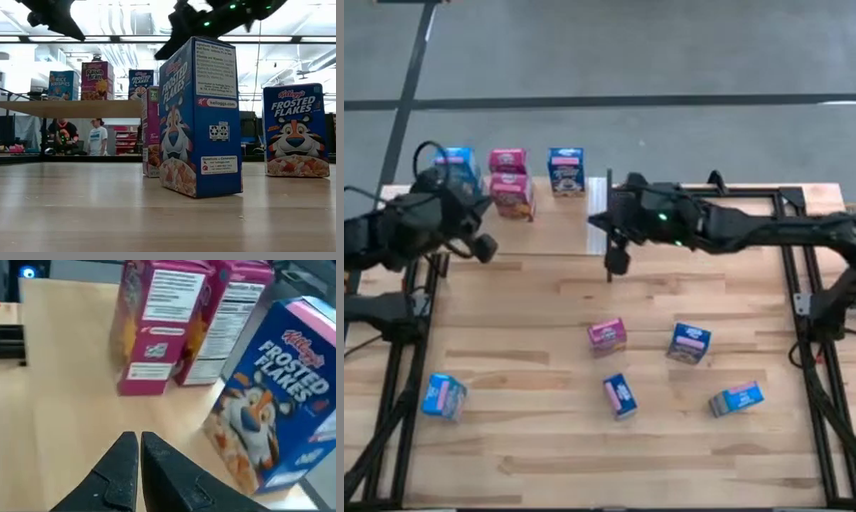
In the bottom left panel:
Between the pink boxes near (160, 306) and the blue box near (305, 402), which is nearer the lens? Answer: The blue box.
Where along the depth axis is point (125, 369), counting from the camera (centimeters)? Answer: 27.0 centimeters.
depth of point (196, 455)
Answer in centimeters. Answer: 25.5 centimeters.
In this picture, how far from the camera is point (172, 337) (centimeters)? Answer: 26.3 centimeters.
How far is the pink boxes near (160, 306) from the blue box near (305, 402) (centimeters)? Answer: 11.8 centimeters.
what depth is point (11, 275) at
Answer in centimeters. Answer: 168.0 centimeters.
